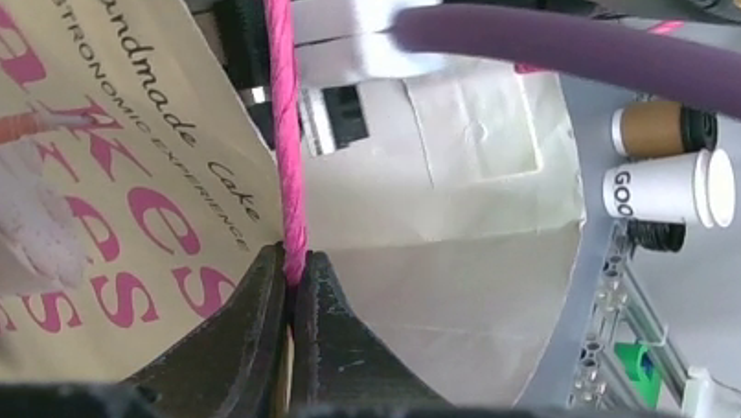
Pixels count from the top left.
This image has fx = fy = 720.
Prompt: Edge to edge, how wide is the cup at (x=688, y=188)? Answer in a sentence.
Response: To fit around the cup at (x=688, y=188), the fingers should spread 76 mm.

